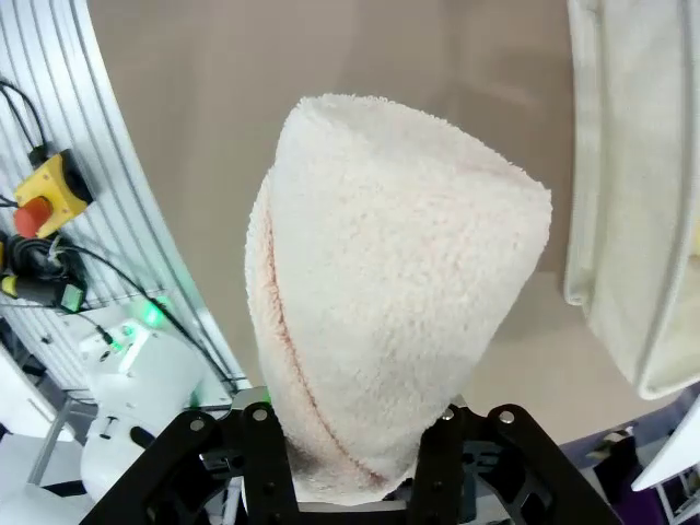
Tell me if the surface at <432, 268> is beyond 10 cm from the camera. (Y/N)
N
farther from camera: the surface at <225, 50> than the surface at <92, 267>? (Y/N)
N
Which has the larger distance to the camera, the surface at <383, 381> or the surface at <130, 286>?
The surface at <130, 286>
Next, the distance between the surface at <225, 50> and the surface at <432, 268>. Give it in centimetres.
21.5 cm
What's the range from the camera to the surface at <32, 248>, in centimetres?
42.9 cm
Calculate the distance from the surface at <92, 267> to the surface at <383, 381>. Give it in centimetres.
52.9 cm
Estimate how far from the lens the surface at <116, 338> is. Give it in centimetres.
50.2 cm
